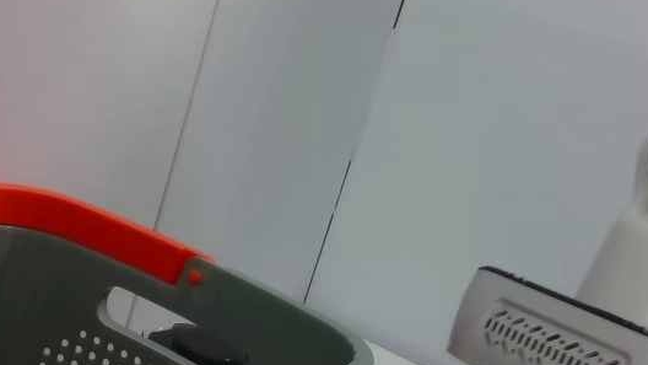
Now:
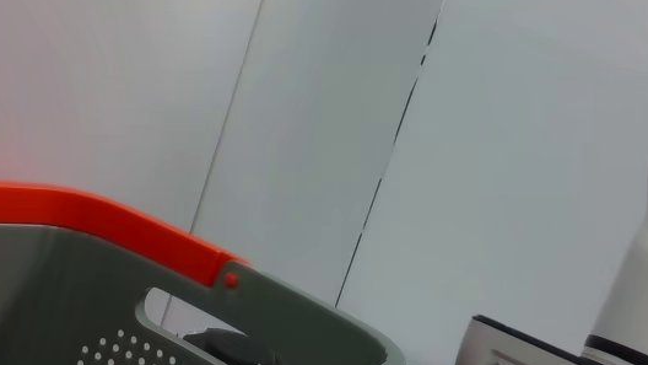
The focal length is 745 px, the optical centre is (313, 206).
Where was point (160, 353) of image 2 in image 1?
[124, 353]
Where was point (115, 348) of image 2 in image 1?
[78, 349]
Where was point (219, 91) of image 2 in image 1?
[180, 79]
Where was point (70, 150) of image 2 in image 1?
[25, 146]
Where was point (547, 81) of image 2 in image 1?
[515, 61]
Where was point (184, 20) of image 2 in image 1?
[141, 7]
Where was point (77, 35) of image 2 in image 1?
[28, 25]
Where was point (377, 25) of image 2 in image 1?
[342, 6]
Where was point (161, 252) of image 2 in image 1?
[122, 250]
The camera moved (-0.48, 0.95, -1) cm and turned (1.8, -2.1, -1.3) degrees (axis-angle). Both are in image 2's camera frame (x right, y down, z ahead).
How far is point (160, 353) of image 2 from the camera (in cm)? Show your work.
Match in image 1: (124, 353)
Lens distortion: small
With the camera's turn undone = (124, 353) rotated by (-1.8, 2.1, 1.3) degrees = (148, 372)
Disparity in y = 372 − 353 = 19 px
Pixels from centre = 372 − 206 = 166 px
Depth = (focal length × move down − pixels from centre × move ahead) / disparity = (745 × 0.95 − 166 × (-1)) / 19 = (707.75 − (-166)) / 19 = 873.75 / 19 = 46.0 cm
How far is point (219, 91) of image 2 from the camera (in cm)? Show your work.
Match in image 1: (180, 79)
Lens distortion: small
With the camera's turn undone = (180, 79) rotated by (-1.8, 2.1, 1.3) degrees = (211, 101)
Disparity in y = 101 − 91 = 10 px
Pixels from centre = 101 − 206 = -105 px
Depth = (focal length × move down − pixels from centre × move ahead) / disparity = (745 × 0.95 − (-105) × (-1)) / 10 = (707.75 − 105) / 10 = 602.75 / 10 = 60.3 cm
